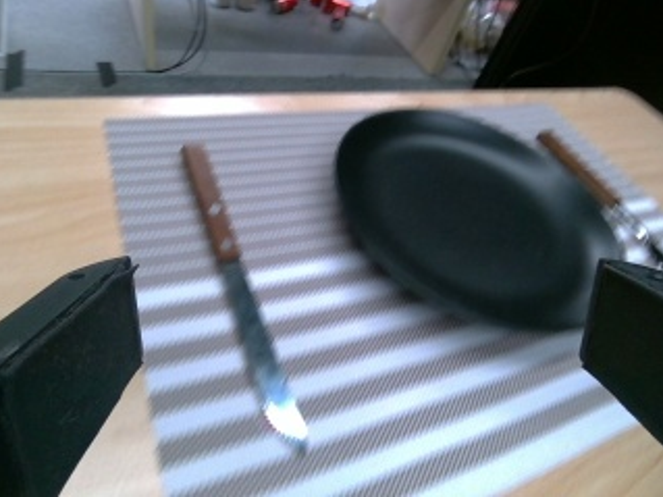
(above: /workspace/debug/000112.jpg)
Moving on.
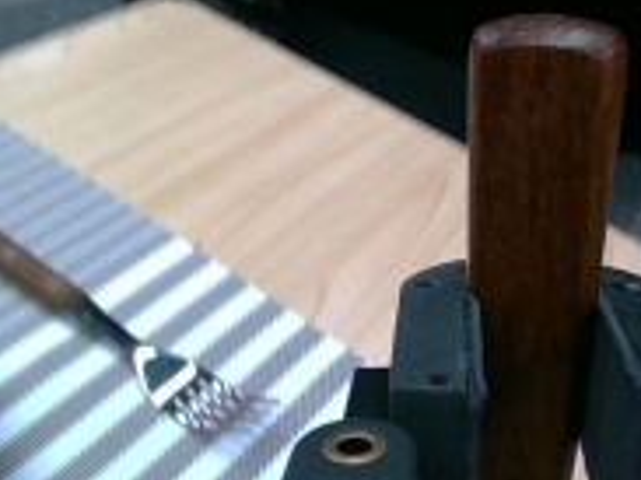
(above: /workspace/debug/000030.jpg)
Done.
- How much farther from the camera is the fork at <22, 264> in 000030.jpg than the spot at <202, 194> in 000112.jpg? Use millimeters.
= 72
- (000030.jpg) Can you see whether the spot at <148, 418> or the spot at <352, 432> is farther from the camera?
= spot at <148, 418>
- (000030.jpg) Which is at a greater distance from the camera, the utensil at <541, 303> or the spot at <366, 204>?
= spot at <366, 204>
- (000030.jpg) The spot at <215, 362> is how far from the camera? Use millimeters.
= 336
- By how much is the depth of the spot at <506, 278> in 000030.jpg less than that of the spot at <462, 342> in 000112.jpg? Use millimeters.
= 181
